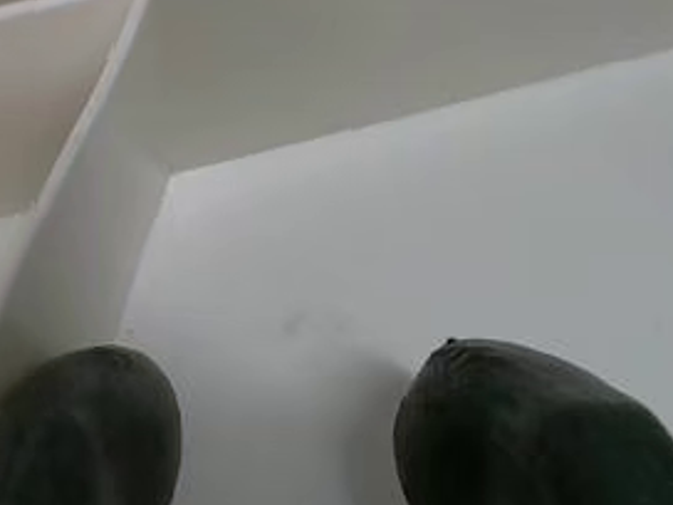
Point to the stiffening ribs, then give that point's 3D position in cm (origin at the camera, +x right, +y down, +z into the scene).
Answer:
(120, 92), at (-2.5, -1.9, 11.6)

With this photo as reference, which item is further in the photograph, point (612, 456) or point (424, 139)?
point (424, 139)

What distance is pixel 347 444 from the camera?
11.2 centimetres

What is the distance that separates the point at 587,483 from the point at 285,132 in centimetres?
7.7

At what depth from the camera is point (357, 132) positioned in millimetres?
141

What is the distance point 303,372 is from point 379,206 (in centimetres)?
2.7

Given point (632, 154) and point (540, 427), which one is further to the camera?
point (632, 154)

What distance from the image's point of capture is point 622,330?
126 mm

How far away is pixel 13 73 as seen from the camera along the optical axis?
0.349ft

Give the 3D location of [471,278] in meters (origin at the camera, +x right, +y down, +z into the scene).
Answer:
(0.016, 0.003, 0.127)

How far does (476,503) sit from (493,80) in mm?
76

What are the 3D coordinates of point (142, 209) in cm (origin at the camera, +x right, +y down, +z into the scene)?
(-2.5, -0.6, 12.7)

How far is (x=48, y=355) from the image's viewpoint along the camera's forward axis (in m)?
0.109

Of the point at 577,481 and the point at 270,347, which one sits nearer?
the point at 577,481

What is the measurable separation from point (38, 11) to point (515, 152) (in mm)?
67

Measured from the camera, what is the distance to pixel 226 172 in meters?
0.135

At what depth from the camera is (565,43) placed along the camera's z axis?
0.144 meters

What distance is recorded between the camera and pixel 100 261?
11.8cm
